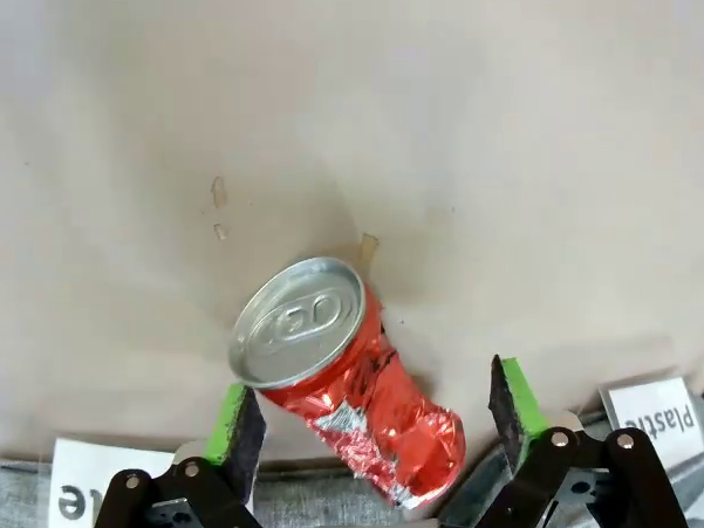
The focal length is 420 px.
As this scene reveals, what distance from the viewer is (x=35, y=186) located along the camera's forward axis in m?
0.117

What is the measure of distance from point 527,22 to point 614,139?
6.9 cm

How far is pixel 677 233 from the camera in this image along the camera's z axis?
199 mm

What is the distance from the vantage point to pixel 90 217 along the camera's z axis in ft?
0.419

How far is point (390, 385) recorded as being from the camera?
0.159m

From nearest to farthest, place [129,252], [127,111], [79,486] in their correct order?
[127,111]
[129,252]
[79,486]

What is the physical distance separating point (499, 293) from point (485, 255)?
0.081 ft

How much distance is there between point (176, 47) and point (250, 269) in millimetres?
82

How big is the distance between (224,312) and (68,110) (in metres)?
0.095

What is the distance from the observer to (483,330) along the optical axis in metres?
0.197

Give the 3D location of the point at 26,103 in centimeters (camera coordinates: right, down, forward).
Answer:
(-10.6, -5.3, 10.2)

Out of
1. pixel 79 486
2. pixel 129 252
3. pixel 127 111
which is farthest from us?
pixel 79 486

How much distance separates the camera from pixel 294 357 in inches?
4.73

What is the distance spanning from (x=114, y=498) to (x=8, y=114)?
122mm

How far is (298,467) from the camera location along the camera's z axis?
0.221m

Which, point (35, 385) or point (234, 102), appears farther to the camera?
point (35, 385)

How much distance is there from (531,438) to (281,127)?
0.382 ft

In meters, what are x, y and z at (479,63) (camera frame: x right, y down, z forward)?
(0.044, -0.069, 0.130)

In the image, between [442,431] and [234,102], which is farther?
[442,431]

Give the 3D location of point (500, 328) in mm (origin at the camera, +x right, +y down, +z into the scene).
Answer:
(74, 32, 200)

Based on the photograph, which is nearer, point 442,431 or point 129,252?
point 129,252

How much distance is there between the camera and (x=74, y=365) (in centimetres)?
15.7

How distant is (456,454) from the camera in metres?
0.179
